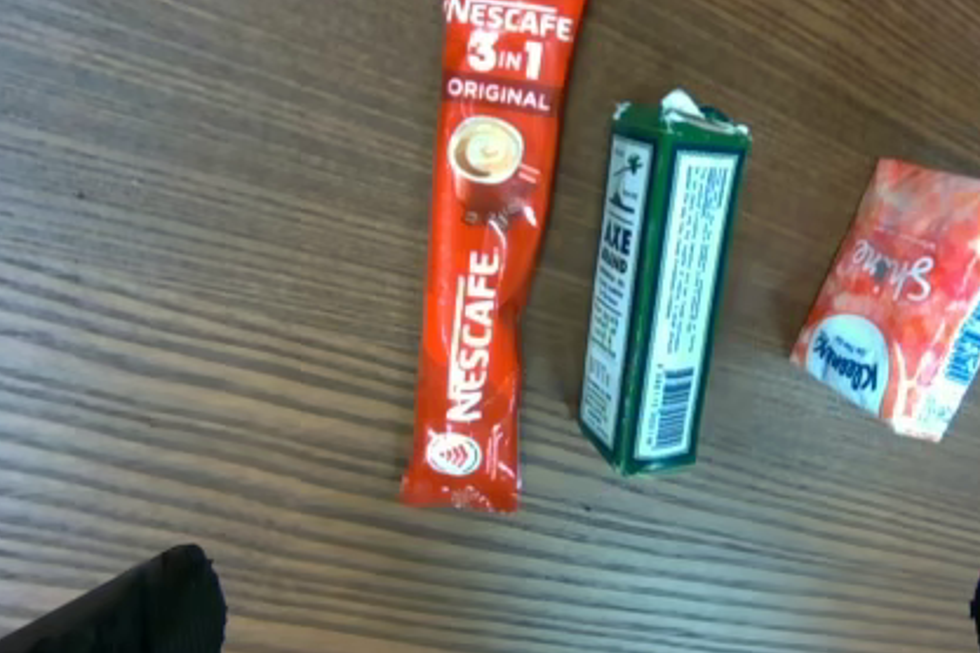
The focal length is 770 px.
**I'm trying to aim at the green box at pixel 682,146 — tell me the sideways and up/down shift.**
Right 1.9 centimeters; up 2.9 centimeters

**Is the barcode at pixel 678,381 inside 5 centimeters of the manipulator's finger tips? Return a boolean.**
False

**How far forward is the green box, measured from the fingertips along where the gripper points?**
Around 11.1 centimeters

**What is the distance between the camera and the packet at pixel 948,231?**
Around 21.4 centimeters

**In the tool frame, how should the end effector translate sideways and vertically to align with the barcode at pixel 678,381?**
Right 2.0 centimeters; down 3.4 centimeters

